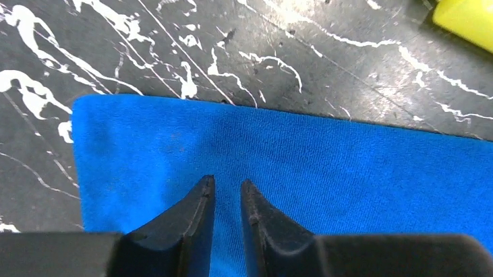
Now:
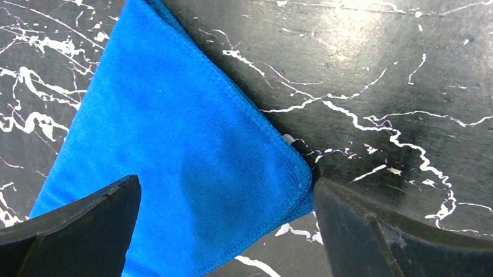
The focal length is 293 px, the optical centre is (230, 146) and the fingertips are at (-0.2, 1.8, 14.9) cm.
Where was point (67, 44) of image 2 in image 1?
[128, 21]
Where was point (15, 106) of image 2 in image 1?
out of view
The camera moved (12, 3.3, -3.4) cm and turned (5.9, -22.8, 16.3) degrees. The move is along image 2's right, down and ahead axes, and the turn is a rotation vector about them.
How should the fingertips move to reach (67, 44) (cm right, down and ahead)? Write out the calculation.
Same point in image 1: (128, 21)
Lens distortion: small
Without the rotation = (128, 21) rotated by (-5.9, 22.8, -16.3) degrees = (225, 77)
Shift in x = 225 - 67 = 158 px
Pixels from centre = 225 - 230 = -5 px
Depth = (focal length * move right - pixels from centre * move ahead) / shift = (293 * 12 - (-5) * (-3.4)) / 158 = (3516 - 17) / 158 = 3499 / 158 = 22.1 cm
Right of the camera ~ -12.5 cm
Down from the camera ~ -7.9 cm
Offset = (right, down, depth) - fingertips = (-12.5, -7.9, 22.1) - (-0.2, 1.8, 14.9) = (-12.3, -9.7, 7.2) cm
Between the fingers? no
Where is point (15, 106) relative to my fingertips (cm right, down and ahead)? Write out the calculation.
Same point in image 1: out of view, so can't triangulate
Depth ~ 27.7 cm
Right of the camera ~ -20.7 cm
Down from the camera ~ -3.9 cm
Offset = (right, down, depth) - fingertips = (-20.7, -3.9, 27.7) - (-0.2, 1.8, 14.9) = (-20.5, -5.7, 12.8) cm
Between the fingers? no
